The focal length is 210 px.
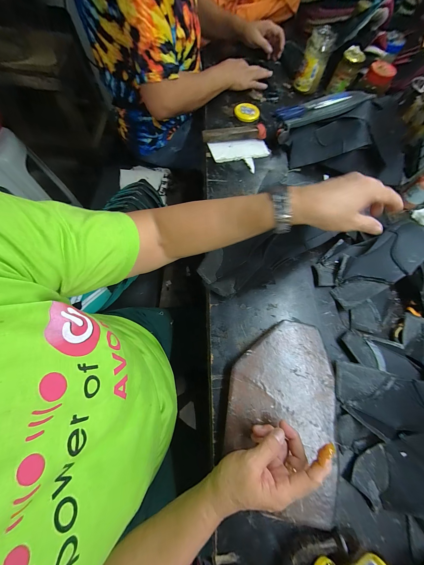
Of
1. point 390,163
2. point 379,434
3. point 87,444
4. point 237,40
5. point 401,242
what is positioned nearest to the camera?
point 87,444

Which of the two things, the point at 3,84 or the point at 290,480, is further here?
the point at 3,84

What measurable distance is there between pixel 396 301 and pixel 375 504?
342 millimetres

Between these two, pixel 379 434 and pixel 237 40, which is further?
pixel 237 40

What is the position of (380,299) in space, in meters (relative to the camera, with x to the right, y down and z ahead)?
(0.348, 0.036, 0.427)

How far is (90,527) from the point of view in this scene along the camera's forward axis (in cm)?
17.8

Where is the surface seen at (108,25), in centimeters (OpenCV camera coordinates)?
(-25.1, -62.4, 50.4)

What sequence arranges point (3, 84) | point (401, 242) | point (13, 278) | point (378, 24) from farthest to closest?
point (3, 84)
point (378, 24)
point (401, 242)
point (13, 278)

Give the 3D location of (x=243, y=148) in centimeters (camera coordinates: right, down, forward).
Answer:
(8.3, -35.4, 54.6)

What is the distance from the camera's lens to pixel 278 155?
564 mm

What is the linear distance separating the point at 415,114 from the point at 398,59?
0.314 metres

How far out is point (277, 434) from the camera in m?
0.271

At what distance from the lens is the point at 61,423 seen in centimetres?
18.1

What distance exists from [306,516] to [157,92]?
85.0 cm

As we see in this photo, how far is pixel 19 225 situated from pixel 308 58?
0.817 m

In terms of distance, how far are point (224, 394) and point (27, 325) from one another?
0.950 feet

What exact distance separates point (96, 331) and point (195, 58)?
757mm

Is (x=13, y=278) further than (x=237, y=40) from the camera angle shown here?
No

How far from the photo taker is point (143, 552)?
235mm

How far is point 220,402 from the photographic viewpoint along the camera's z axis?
0.342m

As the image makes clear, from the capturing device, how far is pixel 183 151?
725mm

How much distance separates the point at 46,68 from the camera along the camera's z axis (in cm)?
100.7

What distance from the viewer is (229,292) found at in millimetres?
386
